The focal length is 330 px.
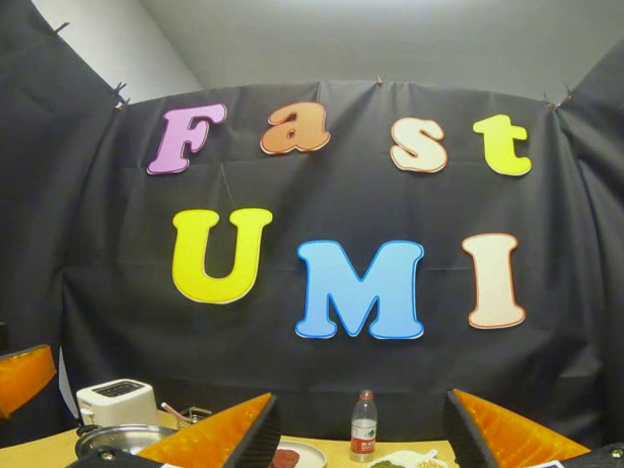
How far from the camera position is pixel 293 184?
1008mm

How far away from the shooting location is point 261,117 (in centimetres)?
113.4

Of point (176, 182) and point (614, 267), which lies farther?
point (176, 182)

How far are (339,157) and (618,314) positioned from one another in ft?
3.19

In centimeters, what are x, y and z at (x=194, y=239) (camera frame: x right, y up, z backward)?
(-37.0, -1.2, -97.4)

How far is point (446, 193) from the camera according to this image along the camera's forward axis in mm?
902

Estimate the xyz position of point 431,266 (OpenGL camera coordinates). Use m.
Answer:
(0.325, -0.098, -0.838)

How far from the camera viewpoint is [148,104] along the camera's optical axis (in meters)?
1.26

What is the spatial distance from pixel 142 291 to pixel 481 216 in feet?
3.52

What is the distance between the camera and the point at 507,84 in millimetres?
2140

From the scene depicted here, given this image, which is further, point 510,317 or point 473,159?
point 473,159

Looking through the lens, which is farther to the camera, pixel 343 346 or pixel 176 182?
pixel 176 182

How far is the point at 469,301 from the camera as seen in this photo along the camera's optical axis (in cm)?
78.0

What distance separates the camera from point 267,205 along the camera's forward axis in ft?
3.27

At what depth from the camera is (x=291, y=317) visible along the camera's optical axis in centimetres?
86.9

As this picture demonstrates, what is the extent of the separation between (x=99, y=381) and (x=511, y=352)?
1.29 metres

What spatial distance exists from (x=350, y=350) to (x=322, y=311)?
0.14 meters
